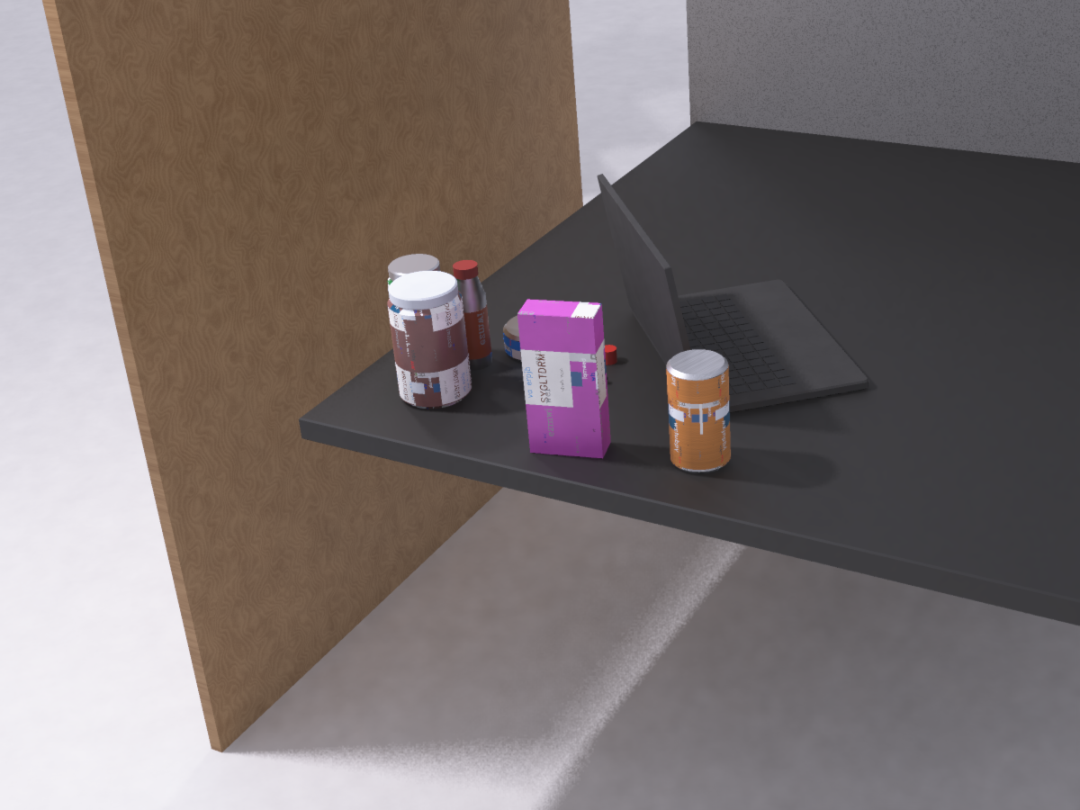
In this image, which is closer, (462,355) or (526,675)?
(462,355)

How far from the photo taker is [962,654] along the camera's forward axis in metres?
2.404

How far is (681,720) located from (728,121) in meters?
1.024

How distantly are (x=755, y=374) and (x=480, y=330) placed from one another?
0.342 meters

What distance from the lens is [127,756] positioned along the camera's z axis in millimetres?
2349

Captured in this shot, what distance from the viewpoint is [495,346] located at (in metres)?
2.072

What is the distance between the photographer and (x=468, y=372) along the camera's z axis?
1.945 m

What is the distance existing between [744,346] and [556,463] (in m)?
0.326

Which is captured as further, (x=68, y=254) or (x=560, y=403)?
(x=68, y=254)

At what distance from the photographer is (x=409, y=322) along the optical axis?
6.165 feet

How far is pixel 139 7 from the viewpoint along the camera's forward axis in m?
1.930

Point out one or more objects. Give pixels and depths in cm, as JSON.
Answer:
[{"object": "box", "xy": [564, 377], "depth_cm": 176.6}, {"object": "can", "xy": [698, 410], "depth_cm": 171.8}]

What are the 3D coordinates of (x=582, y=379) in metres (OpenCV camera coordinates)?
(0.046, -0.028, 1.761)

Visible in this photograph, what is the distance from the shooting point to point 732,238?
7.589ft

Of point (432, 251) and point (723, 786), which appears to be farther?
point (432, 251)

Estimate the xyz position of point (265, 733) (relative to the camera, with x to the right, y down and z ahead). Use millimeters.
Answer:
(-401, 481, 2369)

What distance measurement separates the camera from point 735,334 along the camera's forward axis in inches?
79.48

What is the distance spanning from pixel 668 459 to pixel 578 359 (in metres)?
0.154
